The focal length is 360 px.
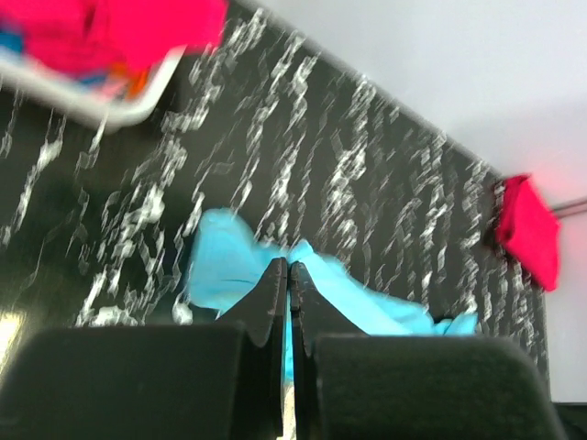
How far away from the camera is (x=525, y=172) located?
33.20 inches

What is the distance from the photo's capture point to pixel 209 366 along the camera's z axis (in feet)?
0.107

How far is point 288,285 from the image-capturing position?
113mm

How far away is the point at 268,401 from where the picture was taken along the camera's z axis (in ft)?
0.204

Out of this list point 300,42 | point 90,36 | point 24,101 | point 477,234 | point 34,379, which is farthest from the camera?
point 477,234

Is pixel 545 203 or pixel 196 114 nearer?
pixel 196 114

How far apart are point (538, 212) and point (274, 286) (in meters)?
0.954

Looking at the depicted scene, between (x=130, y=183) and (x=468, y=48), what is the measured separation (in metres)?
0.574

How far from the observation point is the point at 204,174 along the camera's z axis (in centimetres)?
48.9

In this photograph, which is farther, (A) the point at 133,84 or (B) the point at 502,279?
(B) the point at 502,279

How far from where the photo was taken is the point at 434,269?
66.6 cm

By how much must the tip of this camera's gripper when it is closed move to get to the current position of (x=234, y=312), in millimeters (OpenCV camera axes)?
(-13, 3, -61)

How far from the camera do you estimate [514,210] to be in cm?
80.1

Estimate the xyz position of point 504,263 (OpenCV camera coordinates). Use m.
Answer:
(0.464, 0.089, 0.784)

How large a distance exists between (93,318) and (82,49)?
0.283m

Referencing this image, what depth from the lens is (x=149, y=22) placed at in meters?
0.379

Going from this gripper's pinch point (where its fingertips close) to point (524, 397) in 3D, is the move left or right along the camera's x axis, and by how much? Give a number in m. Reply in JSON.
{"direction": "right", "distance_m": 0.022}

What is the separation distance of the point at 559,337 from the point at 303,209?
2.273ft

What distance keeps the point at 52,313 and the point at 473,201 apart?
78.3 cm

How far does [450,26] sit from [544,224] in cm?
56.0

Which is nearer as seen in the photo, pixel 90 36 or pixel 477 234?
pixel 90 36

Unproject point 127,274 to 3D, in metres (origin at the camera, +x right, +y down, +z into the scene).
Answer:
(-0.193, 0.059, 0.410)

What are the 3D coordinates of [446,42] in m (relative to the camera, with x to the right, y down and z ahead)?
(0.255, -0.305, 0.596)

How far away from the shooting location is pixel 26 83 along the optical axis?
0.321 m

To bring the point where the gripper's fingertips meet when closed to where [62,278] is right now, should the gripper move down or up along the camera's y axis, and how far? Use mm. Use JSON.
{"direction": "down", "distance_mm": 39}

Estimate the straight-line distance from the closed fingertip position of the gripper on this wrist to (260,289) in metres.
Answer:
0.044

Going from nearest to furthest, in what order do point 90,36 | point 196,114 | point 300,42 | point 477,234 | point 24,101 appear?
point 90,36 → point 24,101 → point 196,114 → point 300,42 → point 477,234
